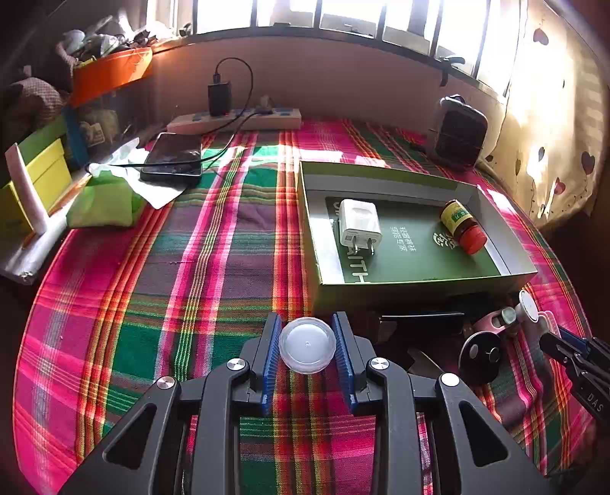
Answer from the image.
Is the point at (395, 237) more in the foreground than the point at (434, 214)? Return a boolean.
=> True
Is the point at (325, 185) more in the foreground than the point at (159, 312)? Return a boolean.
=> False
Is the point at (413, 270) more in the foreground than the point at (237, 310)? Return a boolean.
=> False
